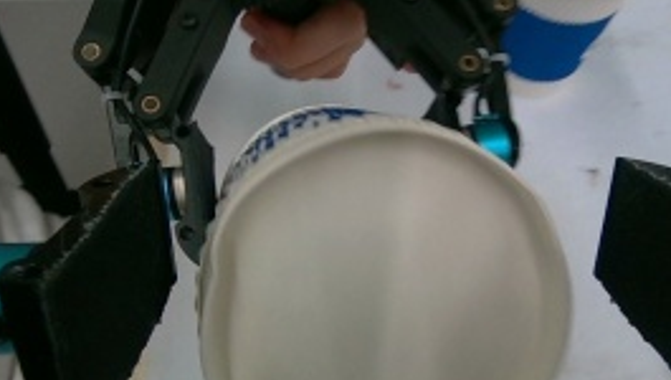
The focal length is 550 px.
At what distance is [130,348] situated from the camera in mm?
88

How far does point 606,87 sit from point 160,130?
32.5 centimetres

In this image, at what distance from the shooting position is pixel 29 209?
0.384m

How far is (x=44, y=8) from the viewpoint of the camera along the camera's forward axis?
4.383 feet

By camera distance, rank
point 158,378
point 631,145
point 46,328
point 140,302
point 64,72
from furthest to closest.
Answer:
point 64,72 → point 631,145 → point 158,378 → point 140,302 → point 46,328

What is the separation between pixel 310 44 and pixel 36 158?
40.9 cm

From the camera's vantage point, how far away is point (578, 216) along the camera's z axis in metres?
0.315

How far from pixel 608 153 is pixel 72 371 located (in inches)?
13.45

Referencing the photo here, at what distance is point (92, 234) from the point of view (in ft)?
0.259

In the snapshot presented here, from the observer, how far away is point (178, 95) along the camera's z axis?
148 mm

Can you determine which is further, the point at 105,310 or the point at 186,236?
the point at 186,236

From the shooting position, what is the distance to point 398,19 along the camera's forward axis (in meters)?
0.161

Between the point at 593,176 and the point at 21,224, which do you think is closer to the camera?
the point at 593,176

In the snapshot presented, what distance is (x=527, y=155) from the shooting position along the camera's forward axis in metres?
0.339

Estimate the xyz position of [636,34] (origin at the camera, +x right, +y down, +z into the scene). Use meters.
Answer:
(0.219, -0.113, 0.400)

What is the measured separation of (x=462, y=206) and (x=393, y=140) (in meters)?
0.019

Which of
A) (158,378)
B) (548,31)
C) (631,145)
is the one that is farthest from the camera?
(631,145)

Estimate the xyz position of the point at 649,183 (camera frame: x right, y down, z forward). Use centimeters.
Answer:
(5.3, -0.1, 9.2)

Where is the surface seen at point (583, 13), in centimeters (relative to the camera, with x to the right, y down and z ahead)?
(13.3, -9.4, 29.7)

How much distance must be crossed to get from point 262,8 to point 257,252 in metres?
0.119

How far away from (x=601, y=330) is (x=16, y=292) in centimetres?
28.1

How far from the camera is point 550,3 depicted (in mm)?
296
